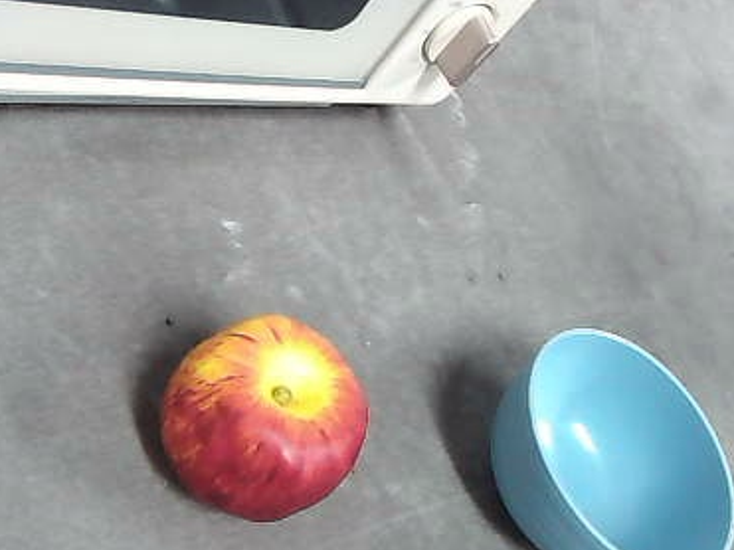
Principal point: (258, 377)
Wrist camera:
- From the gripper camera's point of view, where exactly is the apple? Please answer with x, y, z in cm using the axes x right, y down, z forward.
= (0.3, 1.4, 30.8)
